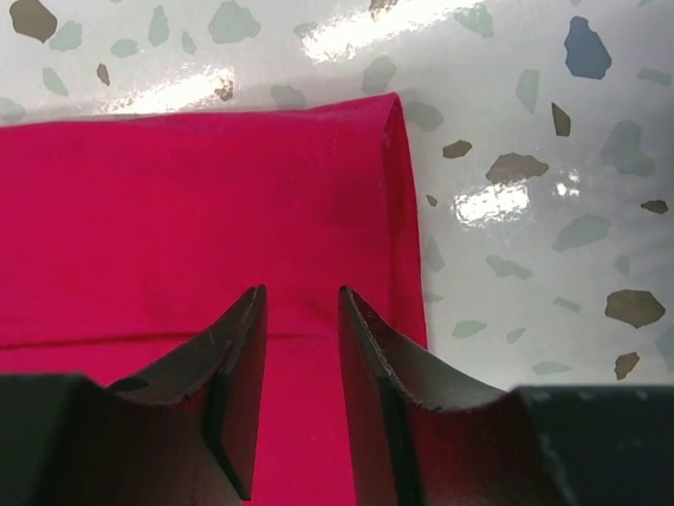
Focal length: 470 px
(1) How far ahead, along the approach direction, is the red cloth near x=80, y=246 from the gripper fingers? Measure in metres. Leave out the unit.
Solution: 0.057
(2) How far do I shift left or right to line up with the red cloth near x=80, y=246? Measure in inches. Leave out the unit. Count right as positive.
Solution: -4.1
